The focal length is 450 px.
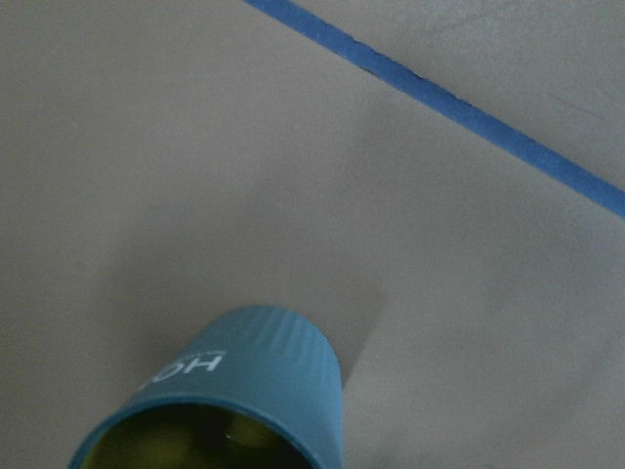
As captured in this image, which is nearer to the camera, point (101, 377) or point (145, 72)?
point (145, 72)

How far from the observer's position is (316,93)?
0.675ft

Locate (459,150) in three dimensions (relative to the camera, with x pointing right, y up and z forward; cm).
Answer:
(6.6, 3.7, 20.4)

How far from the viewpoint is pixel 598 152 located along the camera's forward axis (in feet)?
0.66

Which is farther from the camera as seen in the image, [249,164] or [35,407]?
[35,407]

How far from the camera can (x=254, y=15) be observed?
20.4cm

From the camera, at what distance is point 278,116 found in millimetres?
208

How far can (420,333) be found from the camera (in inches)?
8.51

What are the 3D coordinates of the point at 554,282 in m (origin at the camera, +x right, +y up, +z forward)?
(0.111, -0.023, 0.209)

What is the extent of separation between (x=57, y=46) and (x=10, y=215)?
0.280 ft

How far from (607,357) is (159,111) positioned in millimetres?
240

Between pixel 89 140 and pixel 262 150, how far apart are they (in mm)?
84

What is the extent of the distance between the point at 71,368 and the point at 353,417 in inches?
5.73

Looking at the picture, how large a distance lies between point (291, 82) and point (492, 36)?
0.09 m

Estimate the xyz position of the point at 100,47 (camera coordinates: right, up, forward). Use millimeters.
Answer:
(-100, 87, 210)

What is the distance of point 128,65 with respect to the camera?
0.21 meters

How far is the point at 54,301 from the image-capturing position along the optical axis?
0.23m

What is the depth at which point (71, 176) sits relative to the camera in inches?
8.62

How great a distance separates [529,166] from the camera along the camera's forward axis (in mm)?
203
